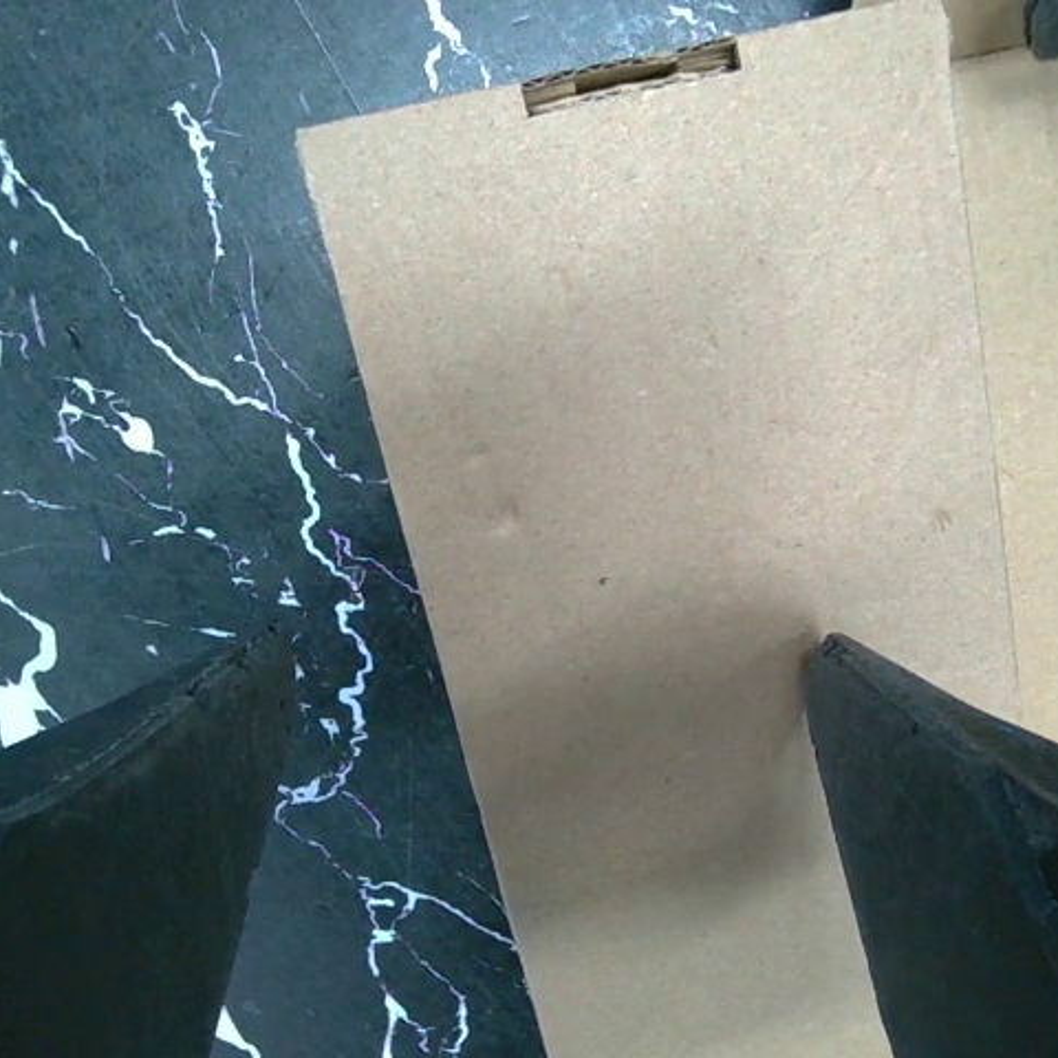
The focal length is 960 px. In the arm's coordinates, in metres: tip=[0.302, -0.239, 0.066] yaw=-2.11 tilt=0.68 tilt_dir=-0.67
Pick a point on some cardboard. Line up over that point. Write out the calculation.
Cardboard: pixel (666, 287)
Going straight down, the gripper lands at: (547, 651)
Offset right in the image ~ 0.016 m
Offset up in the image ~ 0.055 m
Image right, in the arm's axes = (cos(yaw), sin(yaw)) = (cos(-2.11), sin(-2.11)) = (-0.513, -0.858)
Image up, in the arm's axes = (-sin(yaw), cos(yaw)) = (0.858, -0.513)
Move = offset right * image right + offset up * image up = 0.016 * (-0.513, -0.858) + 0.055 * (0.858, -0.513) = (0.039, -0.042) m
Target = tip + move = (0.302, -0.239) + (0.039, -0.042) = (0.341, -0.281) m
Distance to move = sqrt(0.039**2 + (-0.042)**2) = 0.057 m
Already lined up (within 0.02 m)? 0.057 >= 0.02, so no
